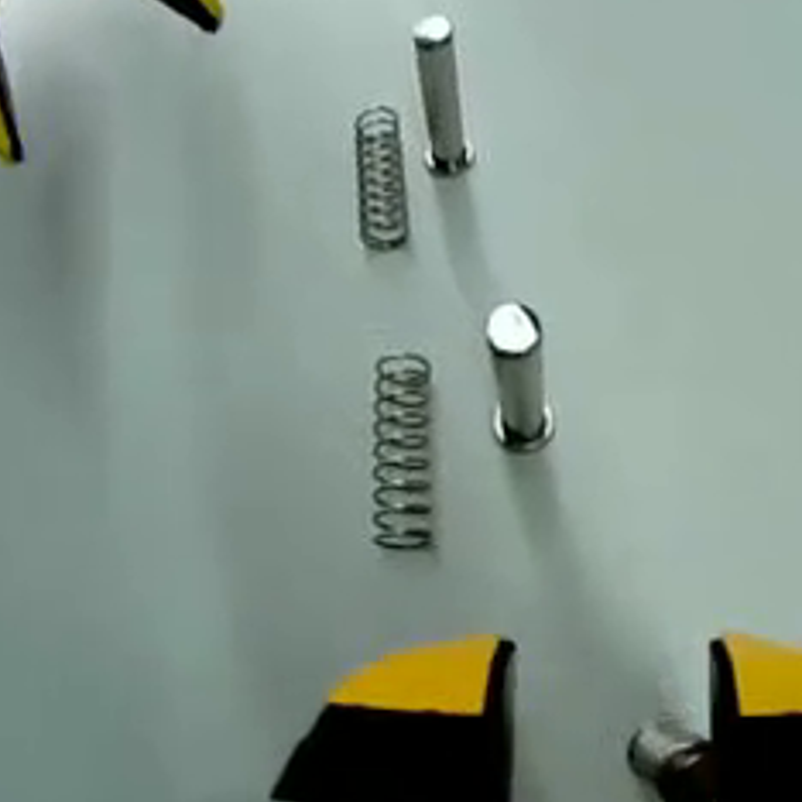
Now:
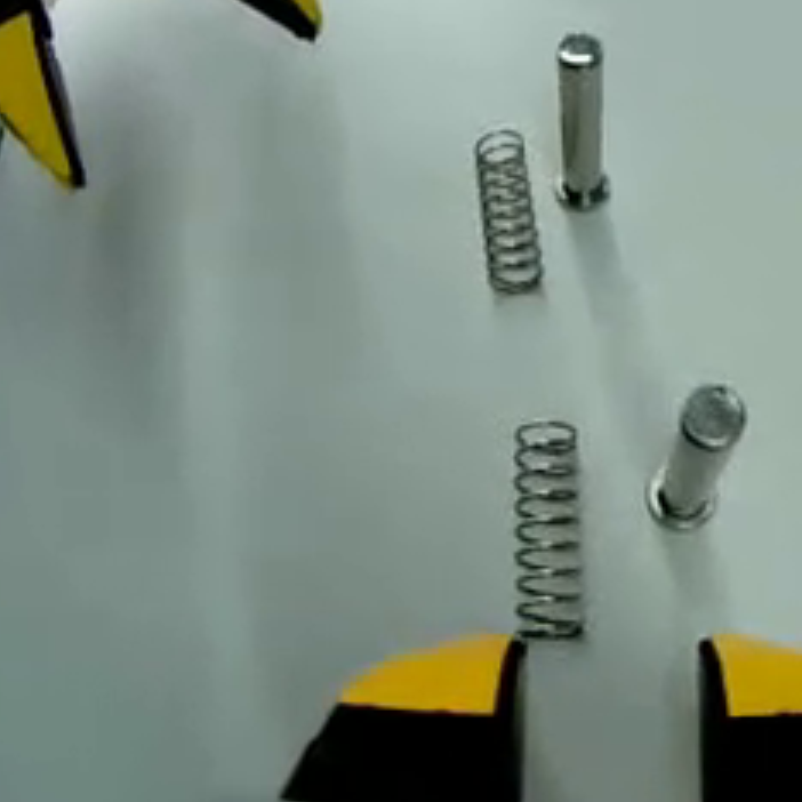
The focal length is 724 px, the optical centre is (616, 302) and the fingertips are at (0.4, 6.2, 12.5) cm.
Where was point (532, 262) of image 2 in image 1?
[401, 222]
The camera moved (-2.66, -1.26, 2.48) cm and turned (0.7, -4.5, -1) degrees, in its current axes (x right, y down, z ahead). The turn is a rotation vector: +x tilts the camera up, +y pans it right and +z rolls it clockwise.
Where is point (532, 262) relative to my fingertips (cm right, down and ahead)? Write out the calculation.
In image 1: (401, 222)
Lens distortion: too large to triangulate
Depth ~ 20.6 cm
Right of the camera = (x - centre x) * depth / focal length = (532 - 616) * 20.6 / 724 = -2.4 cm
Down from the camera = (y - centre y) * depth / focal length = (262 - 302) * 20.6 / 724 = -1.1 cm
Offset = (right, down, depth) - fingertips = (-2.4, -1.1, 20.6) - (0.4, 6.2, 12.5) = (-2.8, -7.3, 8.1) cm
Between the fingers? no
